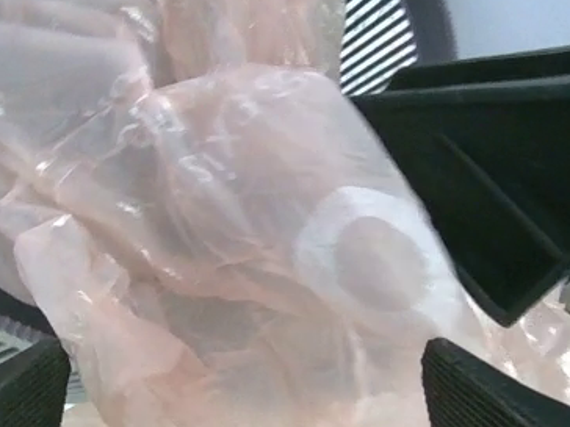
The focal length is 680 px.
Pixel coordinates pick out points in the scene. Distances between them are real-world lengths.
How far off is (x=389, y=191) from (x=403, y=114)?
3.2 centimetres

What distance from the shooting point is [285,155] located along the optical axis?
166 mm

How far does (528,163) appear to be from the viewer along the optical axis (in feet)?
0.566

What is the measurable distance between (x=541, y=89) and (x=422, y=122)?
0.105 ft

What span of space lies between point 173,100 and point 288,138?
33mm

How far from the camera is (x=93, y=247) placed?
0.170 m

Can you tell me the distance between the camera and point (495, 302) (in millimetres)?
182

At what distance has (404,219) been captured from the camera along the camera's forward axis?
160 mm

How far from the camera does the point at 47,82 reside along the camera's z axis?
18.9 cm

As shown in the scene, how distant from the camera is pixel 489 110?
0.174 meters

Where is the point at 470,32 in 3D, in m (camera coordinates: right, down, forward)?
(0.225, -0.220, 0.846)

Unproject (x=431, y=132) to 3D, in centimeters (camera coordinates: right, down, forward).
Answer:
(3.9, -2.2, 18.4)

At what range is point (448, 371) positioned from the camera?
131 millimetres

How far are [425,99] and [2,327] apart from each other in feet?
0.432

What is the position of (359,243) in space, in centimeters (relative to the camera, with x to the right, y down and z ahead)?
(1.7, 0.7, 15.8)

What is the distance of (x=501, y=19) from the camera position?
0.812 meters
